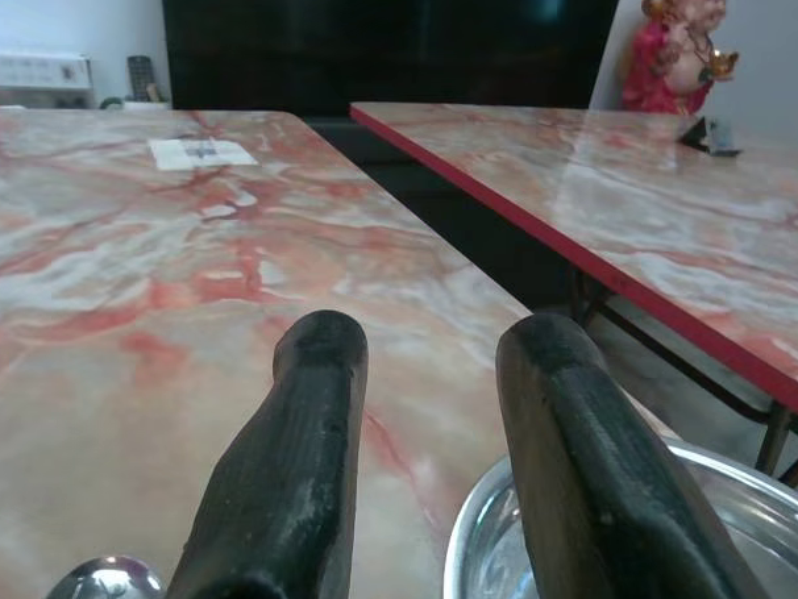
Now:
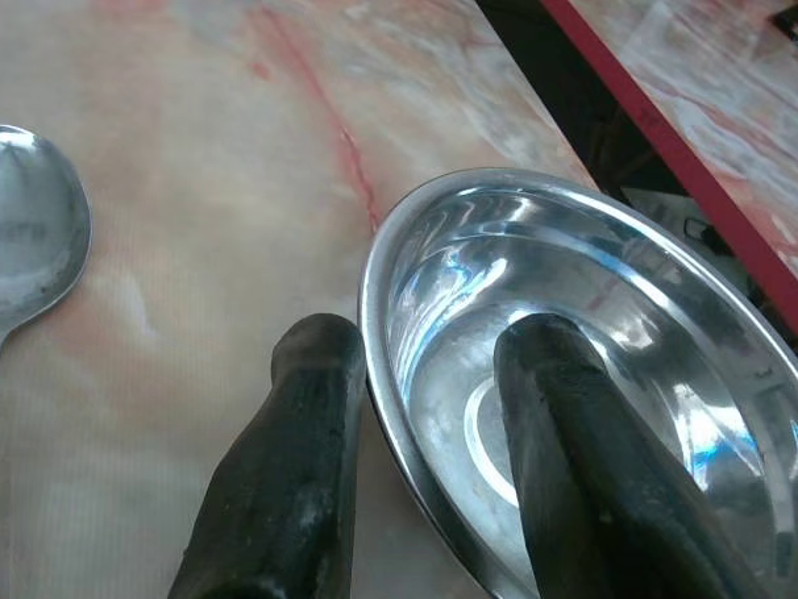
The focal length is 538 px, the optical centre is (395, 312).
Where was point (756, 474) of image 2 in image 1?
out of view
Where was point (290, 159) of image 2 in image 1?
hidden
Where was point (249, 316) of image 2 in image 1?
out of view
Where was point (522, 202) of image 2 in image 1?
hidden
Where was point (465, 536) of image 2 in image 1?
on the gripper
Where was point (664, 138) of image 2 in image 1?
[642, 296]
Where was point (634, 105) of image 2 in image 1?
[602, 274]
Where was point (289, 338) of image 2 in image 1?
on the gripper
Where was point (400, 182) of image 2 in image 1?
[433, 449]
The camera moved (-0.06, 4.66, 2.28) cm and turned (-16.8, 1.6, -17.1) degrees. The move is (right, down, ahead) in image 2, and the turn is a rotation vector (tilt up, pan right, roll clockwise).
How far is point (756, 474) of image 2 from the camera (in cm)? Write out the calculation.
In image 1: out of view, so can't triangulate
Depth ≈ 15.9 cm
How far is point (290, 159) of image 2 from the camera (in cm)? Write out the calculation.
In image 1: hidden, so can't triangulate
Depth ≈ 21.1 cm
